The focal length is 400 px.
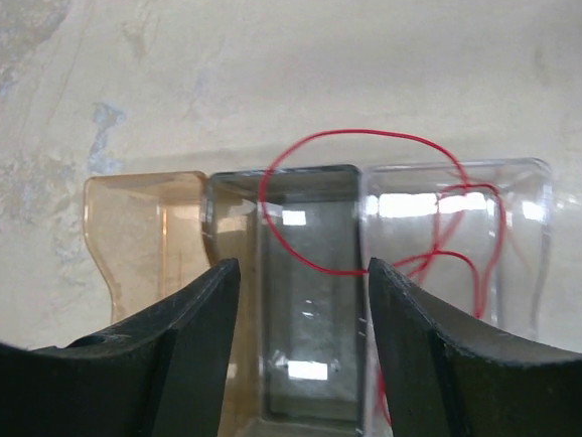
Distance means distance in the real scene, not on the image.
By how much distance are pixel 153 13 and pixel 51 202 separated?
0.170 metres

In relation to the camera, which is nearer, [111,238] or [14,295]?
[111,238]

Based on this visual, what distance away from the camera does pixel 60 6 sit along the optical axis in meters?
0.333

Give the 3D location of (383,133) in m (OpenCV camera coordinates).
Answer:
(0.058, -0.054, 0.248)

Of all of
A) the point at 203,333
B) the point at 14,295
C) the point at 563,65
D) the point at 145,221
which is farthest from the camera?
the point at 14,295

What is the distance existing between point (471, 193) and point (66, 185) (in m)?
0.300

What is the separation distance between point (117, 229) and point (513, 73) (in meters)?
0.260

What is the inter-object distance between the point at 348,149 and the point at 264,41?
9.9cm

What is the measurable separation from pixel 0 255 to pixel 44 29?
0.193 metres

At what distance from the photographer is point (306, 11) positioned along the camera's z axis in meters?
0.268

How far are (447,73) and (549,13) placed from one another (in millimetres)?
64

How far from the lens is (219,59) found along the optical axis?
0.939 feet

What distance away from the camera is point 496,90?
23.0 cm

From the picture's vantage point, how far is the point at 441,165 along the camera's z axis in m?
0.237

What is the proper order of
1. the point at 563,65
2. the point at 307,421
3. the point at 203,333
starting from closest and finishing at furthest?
the point at 203,333, the point at 563,65, the point at 307,421

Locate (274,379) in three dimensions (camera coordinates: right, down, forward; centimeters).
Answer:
(-1.1, 10.6, 26.1)

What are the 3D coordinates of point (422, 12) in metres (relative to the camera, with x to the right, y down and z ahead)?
(0.083, -0.130, 0.245)

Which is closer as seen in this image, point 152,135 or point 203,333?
point 203,333

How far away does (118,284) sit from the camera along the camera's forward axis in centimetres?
25.3

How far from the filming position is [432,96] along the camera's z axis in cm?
24.1

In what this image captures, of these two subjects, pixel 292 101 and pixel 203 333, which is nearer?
pixel 203 333

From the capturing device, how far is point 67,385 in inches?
1.90

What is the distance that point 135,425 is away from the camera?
0.209ft
